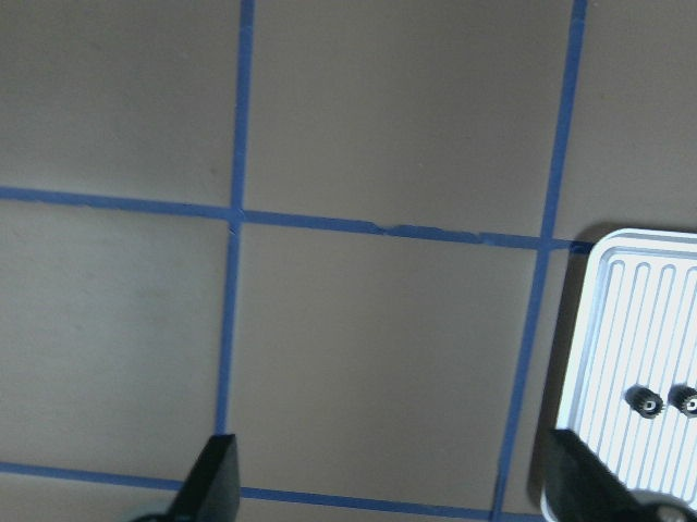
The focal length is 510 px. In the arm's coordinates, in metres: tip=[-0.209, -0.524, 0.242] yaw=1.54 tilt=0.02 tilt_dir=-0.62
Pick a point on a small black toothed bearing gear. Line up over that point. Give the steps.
Small black toothed bearing gear: pixel (647, 402)
Where the gripper would land: (369, 294)
Error right in the image ~ 0.223 m
Error up in the image ~ -0.094 m
Image right, in the arm's axes = (cos(yaw), sin(yaw)) = (cos(1.54), sin(1.54)) = (0.031, 1.000)
Image up, in the arm's axes = (-sin(yaw), cos(yaw)) = (-1.000, 0.031)
Move = error right * image right + error up * image up = 0.223 * (0.031, 1.000) + (-0.094) * (-1.000, 0.031) = (0.101, 0.220) m
Target = tip + move = (-0.209, -0.524) + (0.101, 0.220) = (-0.108, -0.304) m
Length of the move = sqrt(0.101**2 + 0.220**2) = 0.242 m
Lined up to begin with (within 0.02 m)? 0.242 >= 0.02, so no
